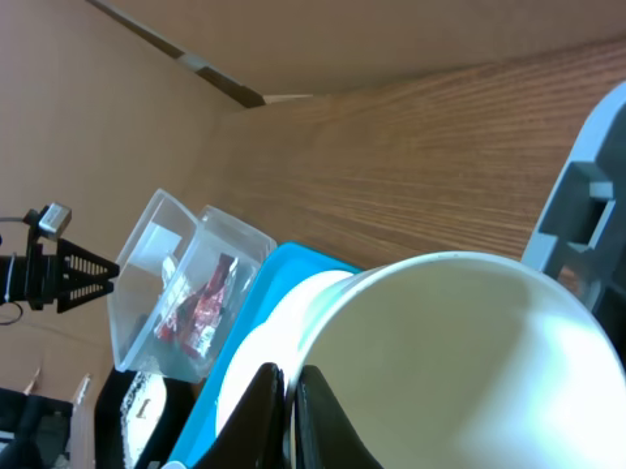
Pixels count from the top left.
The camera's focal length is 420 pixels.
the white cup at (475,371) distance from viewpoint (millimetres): 135
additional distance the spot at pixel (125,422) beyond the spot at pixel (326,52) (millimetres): 168
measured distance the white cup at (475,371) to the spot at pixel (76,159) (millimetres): 941
